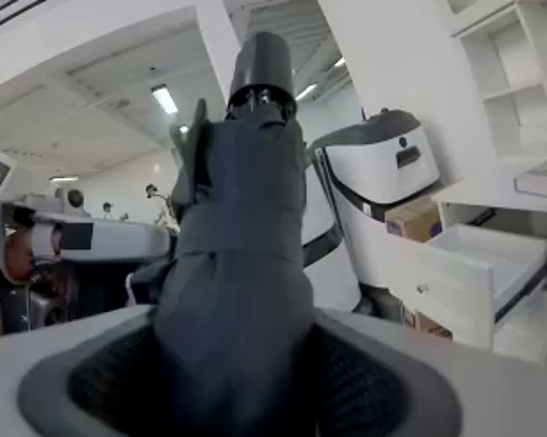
### When you look at this photo, can you tell me which of the two, the spot at pixel (x=40, y=45) or the spot at pixel (x=97, y=82), is positioned farther away from the camera that took it?
Looks like the spot at pixel (x=97, y=82).

### Assess if the spot at pixel (x=344, y=41) is at a larger distance from the camera than the umbrella located at (x=236, y=239). Write 1 for yes and 0 for no.
1

### Distance of the spot at pixel (x=282, y=264) from the lens (m)?
It's 0.10 metres away.

